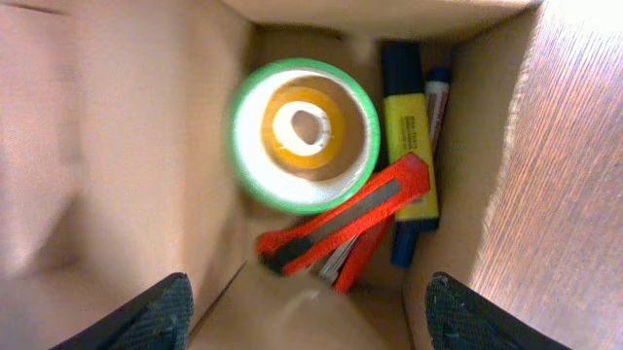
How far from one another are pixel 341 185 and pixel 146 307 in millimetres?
148

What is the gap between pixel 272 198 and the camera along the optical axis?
0.652 feet

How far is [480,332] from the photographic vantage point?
0.219ft

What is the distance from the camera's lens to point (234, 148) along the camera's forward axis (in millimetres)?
195

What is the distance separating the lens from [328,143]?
0.222 metres

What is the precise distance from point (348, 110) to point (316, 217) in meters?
0.077

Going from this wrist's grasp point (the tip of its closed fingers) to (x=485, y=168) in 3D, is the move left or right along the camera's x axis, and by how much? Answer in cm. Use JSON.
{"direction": "right", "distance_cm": 7.7}

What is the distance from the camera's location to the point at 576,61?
0.196 metres

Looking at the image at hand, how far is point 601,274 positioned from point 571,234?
0.037 m

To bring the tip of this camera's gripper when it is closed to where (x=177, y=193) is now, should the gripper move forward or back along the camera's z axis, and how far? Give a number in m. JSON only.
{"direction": "forward", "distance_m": 0.059}

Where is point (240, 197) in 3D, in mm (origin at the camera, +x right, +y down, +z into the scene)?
(-54, 17, 240)

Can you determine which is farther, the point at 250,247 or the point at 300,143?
the point at 250,247

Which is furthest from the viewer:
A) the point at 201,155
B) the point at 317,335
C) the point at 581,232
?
the point at 581,232

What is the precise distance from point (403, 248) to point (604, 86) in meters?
0.165

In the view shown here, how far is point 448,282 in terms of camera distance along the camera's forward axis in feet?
0.274

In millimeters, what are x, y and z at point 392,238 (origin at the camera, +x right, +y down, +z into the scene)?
(61, 48, 240)

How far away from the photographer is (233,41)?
0.606 ft

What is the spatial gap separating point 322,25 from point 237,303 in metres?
0.189

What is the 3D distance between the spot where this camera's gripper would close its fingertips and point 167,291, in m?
0.039

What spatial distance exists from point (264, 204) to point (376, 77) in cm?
12.8

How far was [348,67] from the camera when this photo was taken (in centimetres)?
22.0

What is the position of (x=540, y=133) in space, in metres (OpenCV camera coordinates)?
(0.153, -0.028, 0.210)

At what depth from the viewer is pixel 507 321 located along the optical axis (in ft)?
0.209

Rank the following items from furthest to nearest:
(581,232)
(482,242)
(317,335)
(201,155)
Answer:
(581,232)
(317,335)
(201,155)
(482,242)

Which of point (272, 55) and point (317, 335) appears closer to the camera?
point (317, 335)

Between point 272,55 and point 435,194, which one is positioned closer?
point 435,194

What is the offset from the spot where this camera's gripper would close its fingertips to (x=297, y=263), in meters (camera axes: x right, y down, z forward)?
(-0.010, 0.033, 0.144)
